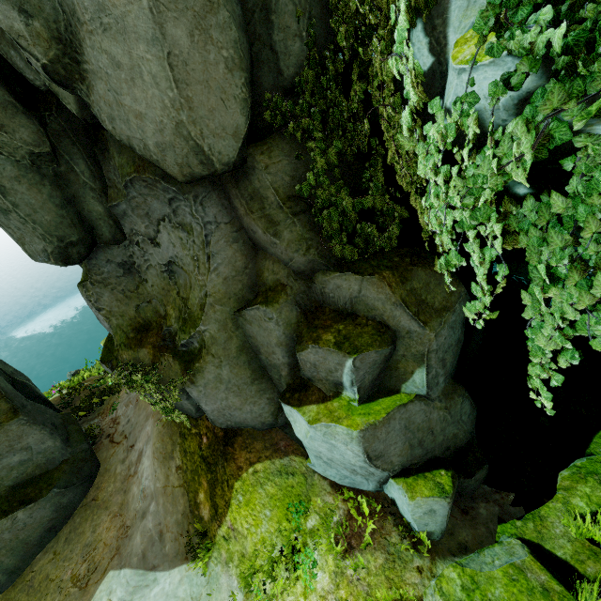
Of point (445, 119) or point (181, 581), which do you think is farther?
point (181, 581)

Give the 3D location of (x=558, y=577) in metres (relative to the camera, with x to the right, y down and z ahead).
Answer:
(4.03, 4.34, 4.70)

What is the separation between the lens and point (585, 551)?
5000 mm

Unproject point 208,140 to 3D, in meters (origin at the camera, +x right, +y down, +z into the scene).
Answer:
(-1.46, -2.55, 4.78)

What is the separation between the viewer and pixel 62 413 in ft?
34.9

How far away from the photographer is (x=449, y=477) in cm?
549

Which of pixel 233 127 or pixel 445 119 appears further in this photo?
pixel 233 127

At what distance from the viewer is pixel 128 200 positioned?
6.09 metres

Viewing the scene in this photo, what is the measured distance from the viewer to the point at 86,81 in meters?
4.61

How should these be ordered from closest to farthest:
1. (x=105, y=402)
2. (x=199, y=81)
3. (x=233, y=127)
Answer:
1. (x=199, y=81)
2. (x=233, y=127)
3. (x=105, y=402)

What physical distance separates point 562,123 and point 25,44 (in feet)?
20.8

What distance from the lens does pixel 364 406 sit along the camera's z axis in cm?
537

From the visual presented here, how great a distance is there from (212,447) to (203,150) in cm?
646

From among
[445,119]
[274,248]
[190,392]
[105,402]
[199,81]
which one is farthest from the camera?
[105,402]

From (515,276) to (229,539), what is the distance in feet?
41.8

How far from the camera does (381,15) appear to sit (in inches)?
155

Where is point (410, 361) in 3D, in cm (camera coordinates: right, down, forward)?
(195, 107, 532)

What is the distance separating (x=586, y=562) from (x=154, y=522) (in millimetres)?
9170

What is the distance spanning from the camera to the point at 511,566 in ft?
15.9

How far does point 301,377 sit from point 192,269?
328 cm

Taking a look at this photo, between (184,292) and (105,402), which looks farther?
(105,402)

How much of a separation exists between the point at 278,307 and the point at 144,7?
14.8 feet

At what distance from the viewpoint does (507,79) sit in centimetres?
235
